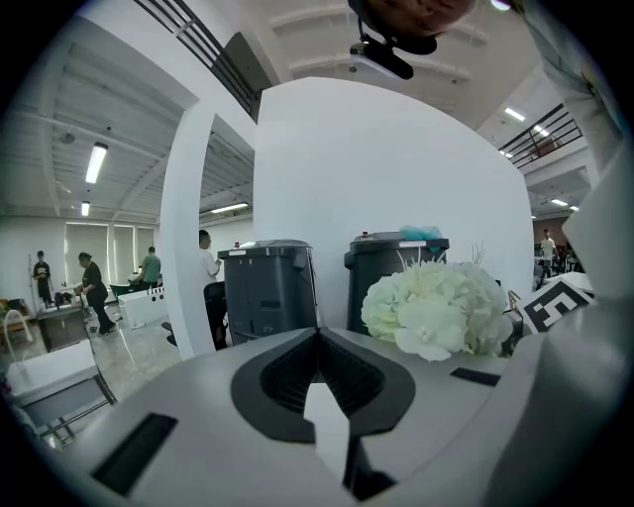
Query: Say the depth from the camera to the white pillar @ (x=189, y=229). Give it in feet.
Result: 2.9 ft.
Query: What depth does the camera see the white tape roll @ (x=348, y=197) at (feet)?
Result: White tape roll not found.
